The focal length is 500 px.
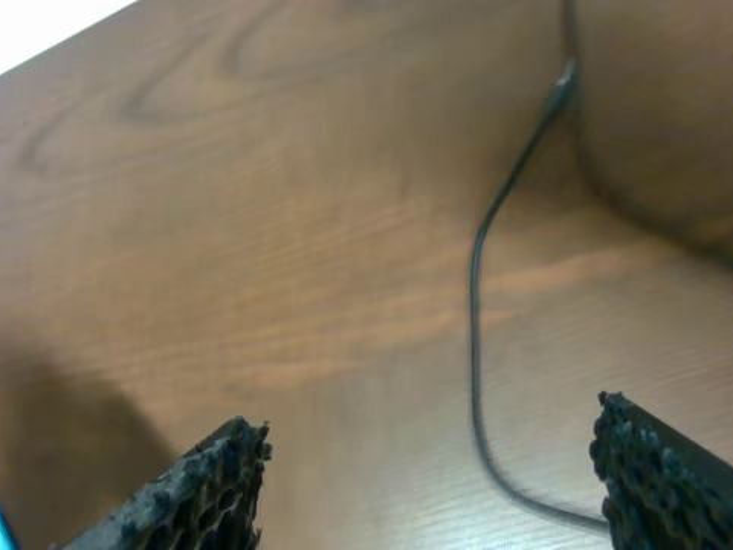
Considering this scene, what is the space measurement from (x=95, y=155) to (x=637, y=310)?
0.41m

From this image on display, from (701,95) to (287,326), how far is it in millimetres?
284

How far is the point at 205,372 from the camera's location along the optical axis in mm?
346

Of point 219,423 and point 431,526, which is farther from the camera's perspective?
point 219,423

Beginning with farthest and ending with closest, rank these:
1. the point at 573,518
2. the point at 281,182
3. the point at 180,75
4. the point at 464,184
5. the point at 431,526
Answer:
the point at 180,75
the point at 281,182
the point at 464,184
the point at 431,526
the point at 573,518

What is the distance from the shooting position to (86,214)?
0.41m

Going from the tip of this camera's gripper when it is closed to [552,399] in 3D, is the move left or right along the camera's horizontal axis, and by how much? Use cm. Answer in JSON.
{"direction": "right", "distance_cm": 9.4}

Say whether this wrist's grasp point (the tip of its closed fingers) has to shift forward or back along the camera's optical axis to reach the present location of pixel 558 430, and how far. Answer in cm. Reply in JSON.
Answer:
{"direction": "forward", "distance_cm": 16.7}

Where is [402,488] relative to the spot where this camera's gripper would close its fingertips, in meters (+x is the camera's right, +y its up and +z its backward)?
(0.013, -0.089, -0.192)

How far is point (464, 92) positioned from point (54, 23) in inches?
14.09

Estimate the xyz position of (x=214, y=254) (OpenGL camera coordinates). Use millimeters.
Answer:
(-106, 15, -359)

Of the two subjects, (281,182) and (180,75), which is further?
(180,75)

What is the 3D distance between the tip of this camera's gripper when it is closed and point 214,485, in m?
0.04

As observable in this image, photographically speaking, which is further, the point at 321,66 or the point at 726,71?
the point at 321,66

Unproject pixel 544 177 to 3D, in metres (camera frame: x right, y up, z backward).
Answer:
(0.106, 0.058, -0.286)

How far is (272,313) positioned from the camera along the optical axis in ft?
1.10

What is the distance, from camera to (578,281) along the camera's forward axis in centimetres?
27.0

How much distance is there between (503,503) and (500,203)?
0.17m

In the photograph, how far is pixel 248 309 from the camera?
1.122ft

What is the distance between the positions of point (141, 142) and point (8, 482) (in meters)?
0.27

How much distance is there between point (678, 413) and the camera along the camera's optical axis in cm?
24.2

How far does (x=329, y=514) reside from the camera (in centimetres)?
30.0

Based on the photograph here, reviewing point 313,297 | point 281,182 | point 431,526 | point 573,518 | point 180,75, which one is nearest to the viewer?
point 573,518

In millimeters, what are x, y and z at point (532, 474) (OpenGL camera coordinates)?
(90, -109, -262)

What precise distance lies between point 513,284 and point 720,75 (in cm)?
16.6

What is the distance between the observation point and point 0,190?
447 millimetres

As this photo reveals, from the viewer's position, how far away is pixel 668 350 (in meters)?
0.25
